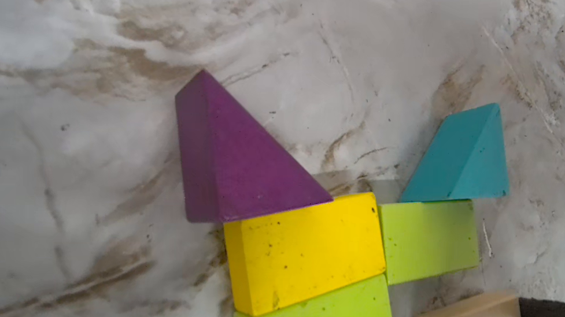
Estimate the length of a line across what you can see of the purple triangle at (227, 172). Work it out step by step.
Physical size: about 3.7 cm
Edge pixels: (186, 214), (268, 133)
Apparent size = sqrt((268 - 186)^2 + (214 - 133)^2) = 115 px
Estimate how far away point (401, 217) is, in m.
0.160
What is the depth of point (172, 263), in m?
0.127
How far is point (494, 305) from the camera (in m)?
0.181
